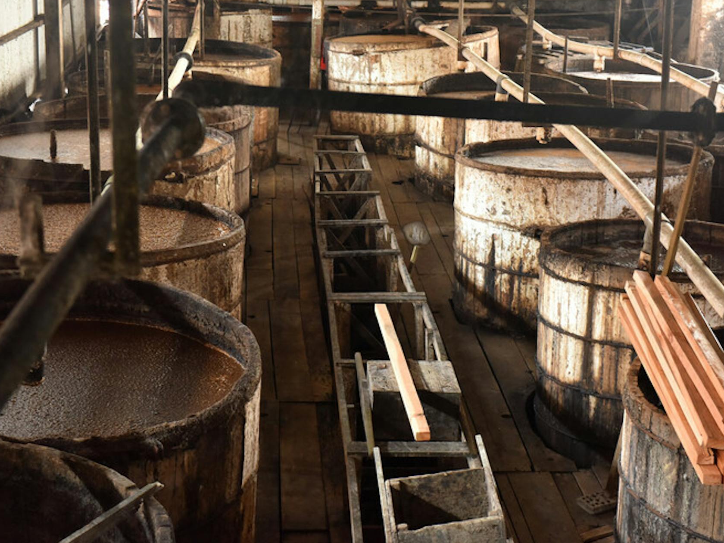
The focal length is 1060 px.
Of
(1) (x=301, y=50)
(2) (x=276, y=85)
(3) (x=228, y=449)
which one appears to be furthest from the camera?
(1) (x=301, y=50)

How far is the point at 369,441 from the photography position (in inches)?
209

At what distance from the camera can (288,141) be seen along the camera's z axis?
1405 centimetres

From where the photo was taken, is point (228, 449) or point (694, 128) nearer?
point (694, 128)

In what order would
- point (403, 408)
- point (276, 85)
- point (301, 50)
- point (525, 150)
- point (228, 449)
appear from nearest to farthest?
point (228, 449) < point (403, 408) < point (525, 150) < point (276, 85) < point (301, 50)

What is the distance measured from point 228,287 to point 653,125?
292cm

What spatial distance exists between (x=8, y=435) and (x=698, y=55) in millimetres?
12055

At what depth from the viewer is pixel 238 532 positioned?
340 cm

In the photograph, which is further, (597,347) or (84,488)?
(597,347)

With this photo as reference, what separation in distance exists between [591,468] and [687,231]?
160 centimetres

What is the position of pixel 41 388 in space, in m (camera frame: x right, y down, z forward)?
(-1.07, 0.39, 3.53)

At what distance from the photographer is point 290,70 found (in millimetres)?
15965

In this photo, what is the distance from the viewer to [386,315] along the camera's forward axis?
261 inches

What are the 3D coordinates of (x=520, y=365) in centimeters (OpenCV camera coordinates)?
(112, 67, 755)

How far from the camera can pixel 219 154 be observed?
20.1 ft

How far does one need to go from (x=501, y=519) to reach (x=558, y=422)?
186 cm

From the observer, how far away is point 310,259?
9.71 metres

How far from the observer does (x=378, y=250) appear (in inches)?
328

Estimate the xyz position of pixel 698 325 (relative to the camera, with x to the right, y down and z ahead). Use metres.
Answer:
(1.26, 0.20, 3.99)

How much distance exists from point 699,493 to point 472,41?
969 cm

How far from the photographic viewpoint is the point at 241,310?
614 cm

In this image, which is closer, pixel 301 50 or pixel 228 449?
pixel 228 449

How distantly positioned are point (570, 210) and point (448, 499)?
293cm
